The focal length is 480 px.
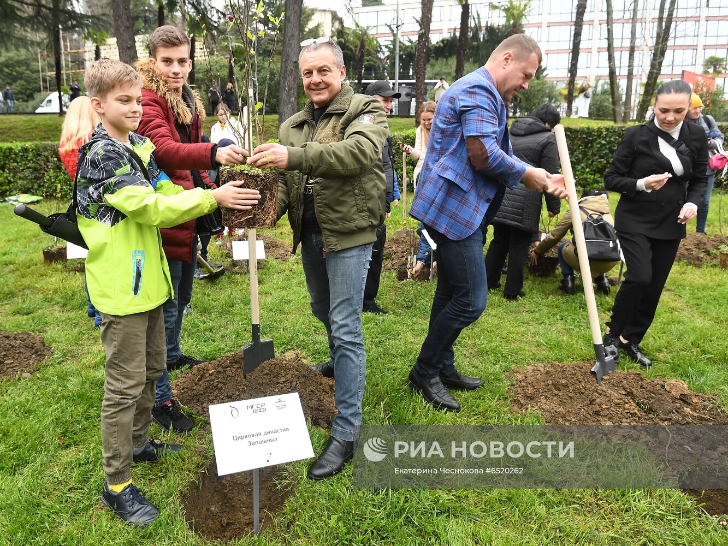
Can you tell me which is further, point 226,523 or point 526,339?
point 526,339

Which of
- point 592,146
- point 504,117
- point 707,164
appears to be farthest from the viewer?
point 592,146

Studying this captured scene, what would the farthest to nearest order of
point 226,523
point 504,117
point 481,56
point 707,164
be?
point 481,56, point 707,164, point 504,117, point 226,523

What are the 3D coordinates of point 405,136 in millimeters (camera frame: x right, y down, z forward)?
(1099, -3615, 12779)

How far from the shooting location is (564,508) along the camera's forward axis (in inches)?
93.1

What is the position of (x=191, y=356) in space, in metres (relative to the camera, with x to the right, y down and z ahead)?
(-1.38, 0.67, 3.84)

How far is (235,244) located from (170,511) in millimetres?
3089

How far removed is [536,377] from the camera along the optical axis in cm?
354

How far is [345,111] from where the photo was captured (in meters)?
2.41

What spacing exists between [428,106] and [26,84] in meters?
42.4

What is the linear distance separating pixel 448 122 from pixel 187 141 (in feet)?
5.15

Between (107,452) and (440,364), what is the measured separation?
199 cm

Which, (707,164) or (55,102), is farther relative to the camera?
(55,102)

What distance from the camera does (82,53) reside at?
47916 millimetres

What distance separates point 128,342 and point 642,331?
375cm

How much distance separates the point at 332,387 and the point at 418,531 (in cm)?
128

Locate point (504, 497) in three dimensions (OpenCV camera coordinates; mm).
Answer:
(710, 1130, 2431)

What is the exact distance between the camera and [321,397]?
3.18 m

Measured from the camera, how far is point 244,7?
2.41 metres

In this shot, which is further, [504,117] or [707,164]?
[707,164]

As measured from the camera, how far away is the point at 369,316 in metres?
4.82

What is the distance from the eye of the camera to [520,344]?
4.25 m

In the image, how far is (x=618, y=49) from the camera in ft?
188
